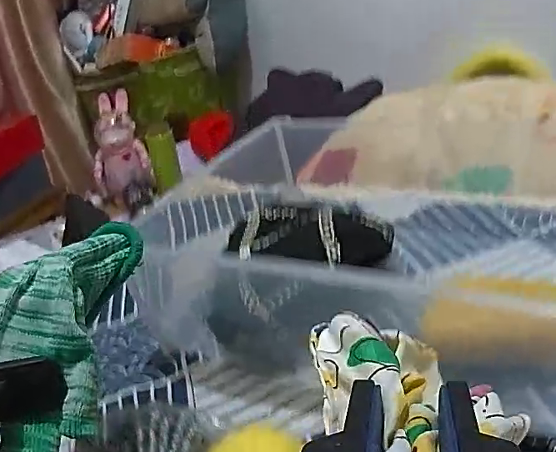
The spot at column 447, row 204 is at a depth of 13.5 inches.
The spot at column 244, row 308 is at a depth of 8.7 inches.
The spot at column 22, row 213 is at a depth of 43.4 inches.
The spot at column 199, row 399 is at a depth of 9.8 inches.
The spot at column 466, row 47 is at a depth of 56.6 inches.
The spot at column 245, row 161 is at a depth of 13.1 inches.
